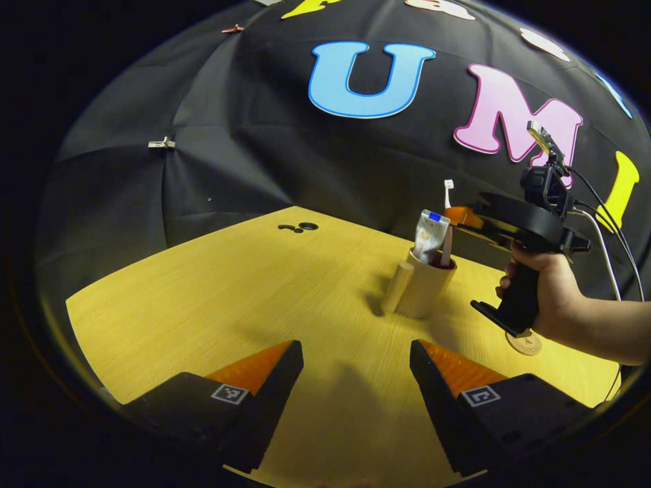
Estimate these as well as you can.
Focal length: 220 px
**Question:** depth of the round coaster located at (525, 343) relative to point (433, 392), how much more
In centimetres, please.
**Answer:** 12.4 centimetres

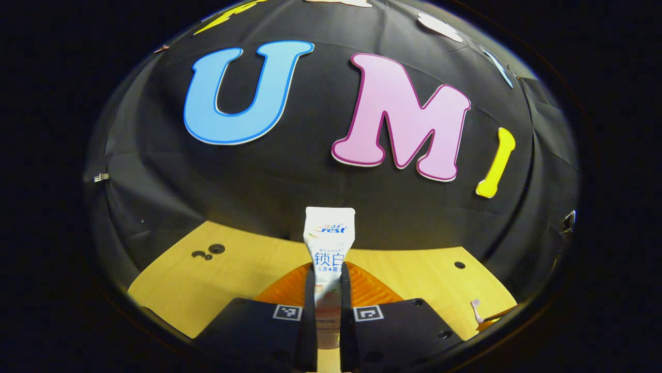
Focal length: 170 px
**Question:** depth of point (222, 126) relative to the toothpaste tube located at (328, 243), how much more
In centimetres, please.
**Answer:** 14.4 centimetres

